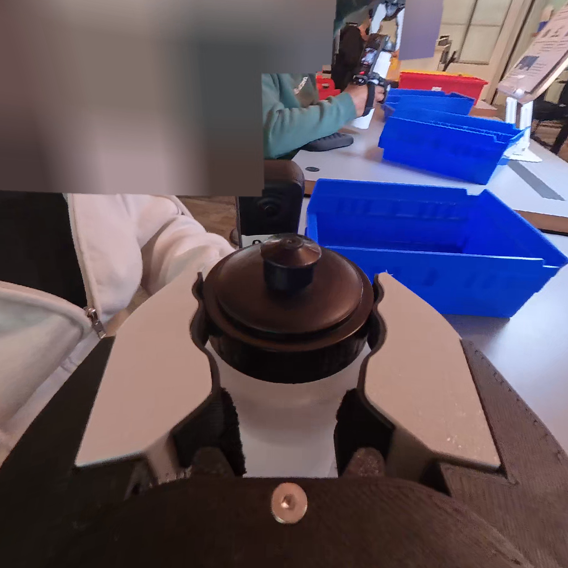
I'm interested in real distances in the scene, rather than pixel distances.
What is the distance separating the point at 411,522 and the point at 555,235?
0.780 metres

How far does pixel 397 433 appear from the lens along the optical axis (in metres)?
0.064

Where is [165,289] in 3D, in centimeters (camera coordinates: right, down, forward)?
(-4.2, 0.2, 11.0)

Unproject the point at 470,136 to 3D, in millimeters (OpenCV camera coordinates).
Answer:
(412, -325, 677)

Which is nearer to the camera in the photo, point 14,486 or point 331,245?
point 14,486

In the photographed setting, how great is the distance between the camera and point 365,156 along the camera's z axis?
2.796ft

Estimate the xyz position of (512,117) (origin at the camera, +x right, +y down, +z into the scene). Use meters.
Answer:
(0.716, -0.521, 0.961)

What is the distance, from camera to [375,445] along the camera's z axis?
70 mm

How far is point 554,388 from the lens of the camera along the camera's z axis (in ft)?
1.071

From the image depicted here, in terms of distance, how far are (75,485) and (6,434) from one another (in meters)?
0.265

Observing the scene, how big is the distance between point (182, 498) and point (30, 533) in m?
0.025

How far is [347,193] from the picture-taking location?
1.683 ft

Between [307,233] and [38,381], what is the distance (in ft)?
1.206

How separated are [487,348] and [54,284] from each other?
0.456 metres

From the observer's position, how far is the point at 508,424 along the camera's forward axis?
66mm

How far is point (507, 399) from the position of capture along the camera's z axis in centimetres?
7.1

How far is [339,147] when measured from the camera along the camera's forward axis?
88.9 centimetres

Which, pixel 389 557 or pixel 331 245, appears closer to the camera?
pixel 389 557

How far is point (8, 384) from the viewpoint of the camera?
0.224 m

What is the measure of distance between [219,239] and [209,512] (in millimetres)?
366
